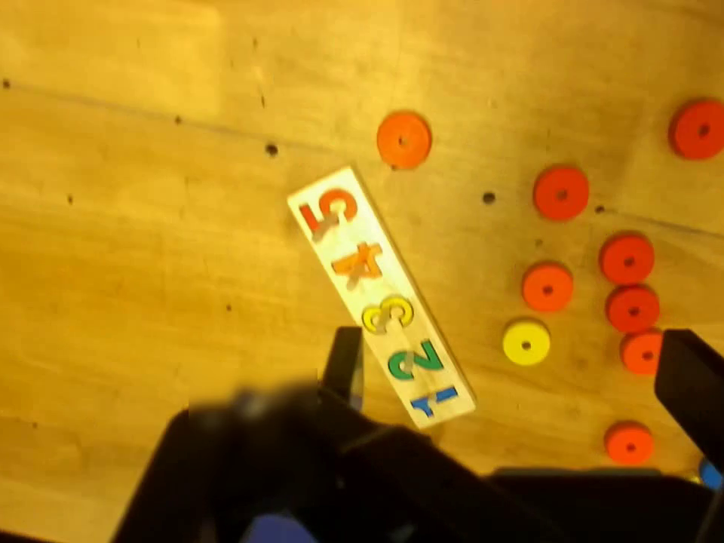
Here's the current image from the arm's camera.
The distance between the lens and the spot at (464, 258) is 40.8 centimeters.
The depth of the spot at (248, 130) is 40.3 centimeters.
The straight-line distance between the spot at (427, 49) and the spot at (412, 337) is 20.9 centimeters.
